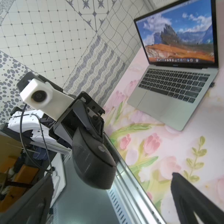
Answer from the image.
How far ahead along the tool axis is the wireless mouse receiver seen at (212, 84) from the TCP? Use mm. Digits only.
309
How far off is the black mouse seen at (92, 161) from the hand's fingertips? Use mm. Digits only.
42
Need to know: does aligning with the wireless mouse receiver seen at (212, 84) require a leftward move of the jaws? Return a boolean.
False
